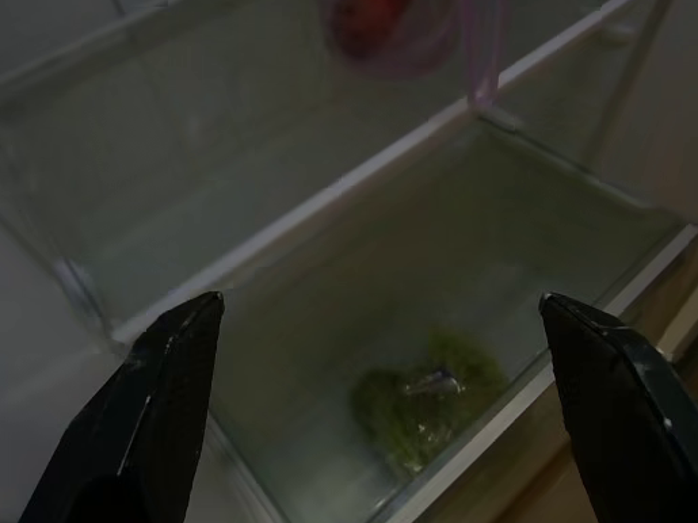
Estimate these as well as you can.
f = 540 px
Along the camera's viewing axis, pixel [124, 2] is 435 millimetres out.
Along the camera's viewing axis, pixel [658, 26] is 434 millimetres out.
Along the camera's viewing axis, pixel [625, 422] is 77 millimetres out.
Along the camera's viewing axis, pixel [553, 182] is 617 millimetres out.
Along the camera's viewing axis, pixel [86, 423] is 69 millimetres out.
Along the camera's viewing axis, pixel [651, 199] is 541 millimetres out.
